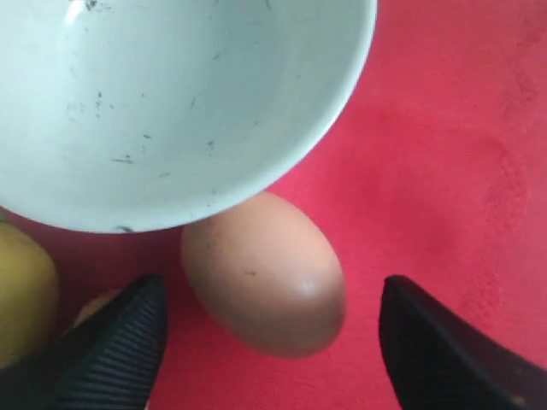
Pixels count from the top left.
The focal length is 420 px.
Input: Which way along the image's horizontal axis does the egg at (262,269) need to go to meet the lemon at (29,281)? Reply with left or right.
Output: left
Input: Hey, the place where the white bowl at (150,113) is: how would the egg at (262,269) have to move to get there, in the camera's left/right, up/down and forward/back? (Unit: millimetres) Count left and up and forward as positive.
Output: +41, +49, +41
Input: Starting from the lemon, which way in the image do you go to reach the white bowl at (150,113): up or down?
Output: up
